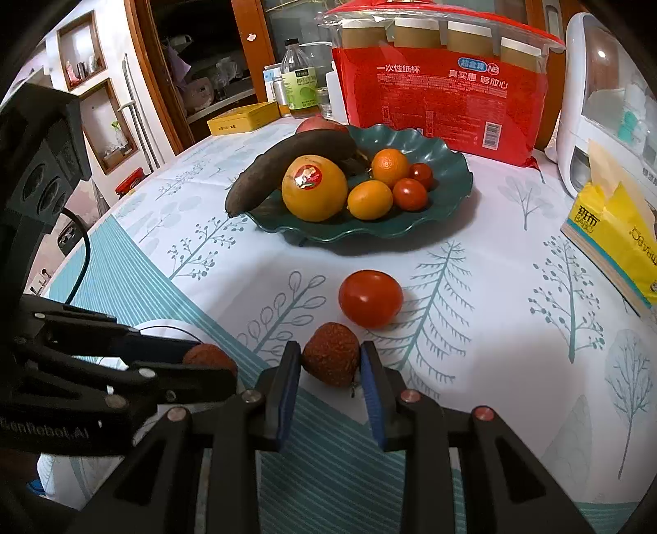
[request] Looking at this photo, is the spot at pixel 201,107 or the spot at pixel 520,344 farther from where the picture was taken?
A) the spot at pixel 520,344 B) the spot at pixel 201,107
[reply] B) the spot at pixel 201,107
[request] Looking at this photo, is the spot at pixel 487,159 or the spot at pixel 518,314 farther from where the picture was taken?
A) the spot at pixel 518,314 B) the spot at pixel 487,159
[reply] B) the spot at pixel 487,159
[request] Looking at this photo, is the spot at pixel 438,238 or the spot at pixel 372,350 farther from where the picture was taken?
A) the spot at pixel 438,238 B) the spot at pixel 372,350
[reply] A) the spot at pixel 438,238
